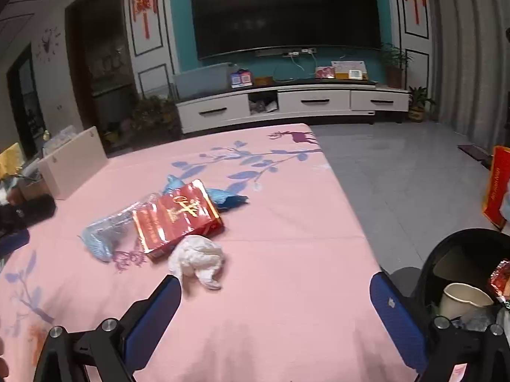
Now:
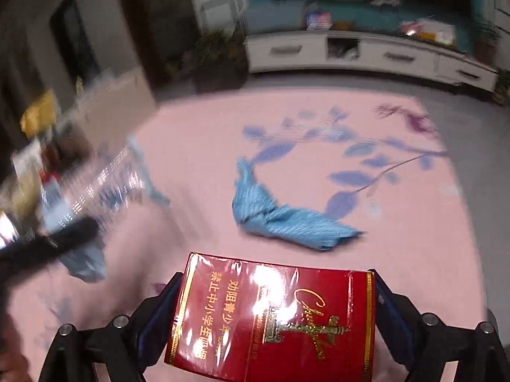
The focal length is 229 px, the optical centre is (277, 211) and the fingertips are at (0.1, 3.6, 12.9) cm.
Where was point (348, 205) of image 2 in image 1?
[240, 188]
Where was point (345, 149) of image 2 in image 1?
[242, 161]
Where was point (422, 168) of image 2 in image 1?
[299, 160]
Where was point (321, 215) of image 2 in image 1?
[218, 190]
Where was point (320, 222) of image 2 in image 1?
[217, 193]
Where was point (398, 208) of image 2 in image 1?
[275, 183]
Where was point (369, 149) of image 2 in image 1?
[260, 157]
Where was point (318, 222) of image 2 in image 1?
[215, 193]
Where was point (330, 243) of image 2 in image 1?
[222, 201]
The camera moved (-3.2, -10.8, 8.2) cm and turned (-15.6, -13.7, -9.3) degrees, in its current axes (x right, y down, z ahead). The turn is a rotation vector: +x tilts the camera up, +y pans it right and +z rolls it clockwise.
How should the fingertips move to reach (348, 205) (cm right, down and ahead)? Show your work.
Match in image 1: (240, 188)
Lens distortion: small
Corrected for the turn = (240, 188) rotated by (15.6, 13.7, 9.3) degrees = (304, 120)
Parallax in y = 120 − 205 = -85 px
Pixels from centre = 120 − 211 = -91 px
Depth = (focal length × move down − pixels from centre × move ahead) ÷ parallax = (229 × (-10.8) − (-91) × 8.2) ÷ (-85) = (-2473.2 − (-746.2)) ÷ (-85) = -1727 ÷ (-85) = 20.3 cm
Right of the camera ≈ 6.5 cm
Down from the camera ≈ -0.5 cm
From the fingertips = (right, down, depth) − fingertips = (6.5, -0.5, 20.3) − (0.1, 3.6, 12.9) = (6.4, -4.1, 7.4) cm
Between the fingers? no
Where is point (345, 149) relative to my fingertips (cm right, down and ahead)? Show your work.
Match in image 1: (242, 161)
Lens distortion: small
Corrected for the turn = (242, 161) rotated by (15.6, 13.7, 9.3) degrees = (311, 89)
Parallax in y = 89 − 149 = -60 px
Pixels from centre = 89 − 211 = -122 px
Depth = (focal length × move down − pixels from centre × move ahead) ÷ parallax = (229 × (-10.8) − (-122) × 8.2) ÷ (-60) = (-2473.2 − (-1000.4)) ÷ (-60) = -1472.8 ÷ (-60) = 24.5 cm
Right of the camera ≈ 7.7 cm
Down from the camera ≈ -7.0 cm
From the fingertips = (right, down, depth) − fingertips = (7.7, -7.0, 24.5) − (0.1, 3.6, 12.9) = (7.6, -10.6, 11.6) cm
Between the fingers? no
